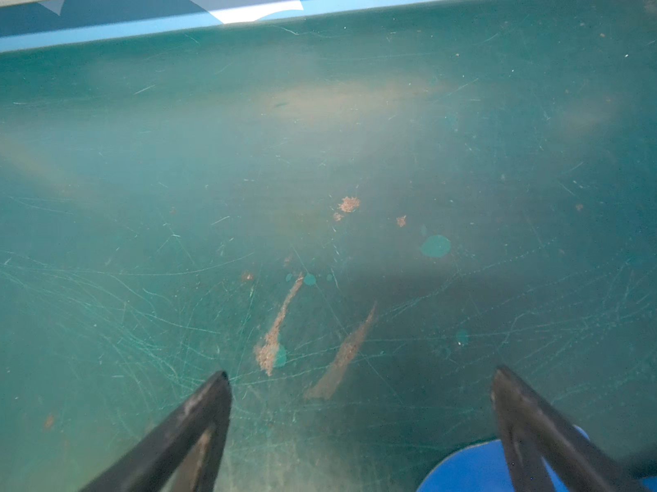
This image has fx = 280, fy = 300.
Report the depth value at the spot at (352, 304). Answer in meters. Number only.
0.174
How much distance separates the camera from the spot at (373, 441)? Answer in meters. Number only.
0.143
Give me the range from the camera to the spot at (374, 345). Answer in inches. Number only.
6.3
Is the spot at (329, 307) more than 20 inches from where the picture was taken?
no
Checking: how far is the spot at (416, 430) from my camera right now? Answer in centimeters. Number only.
14.0
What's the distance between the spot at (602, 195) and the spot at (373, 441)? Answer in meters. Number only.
0.200
